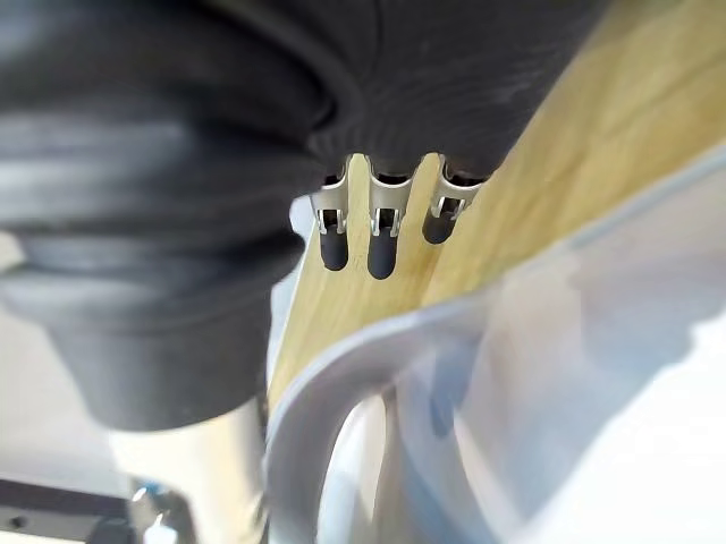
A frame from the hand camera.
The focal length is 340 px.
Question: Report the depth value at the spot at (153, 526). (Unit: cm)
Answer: Approx. 6.6 centimetres.

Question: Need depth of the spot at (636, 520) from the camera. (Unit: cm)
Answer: Approx. 9.4 centimetres.

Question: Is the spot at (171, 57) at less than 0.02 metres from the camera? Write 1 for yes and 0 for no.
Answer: 0

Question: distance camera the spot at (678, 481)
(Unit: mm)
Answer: Approx. 92 millimetres.

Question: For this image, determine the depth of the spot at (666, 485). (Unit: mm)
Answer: Approx. 93 millimetres.

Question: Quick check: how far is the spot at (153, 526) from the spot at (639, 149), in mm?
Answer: Approx. 145 millimetres.

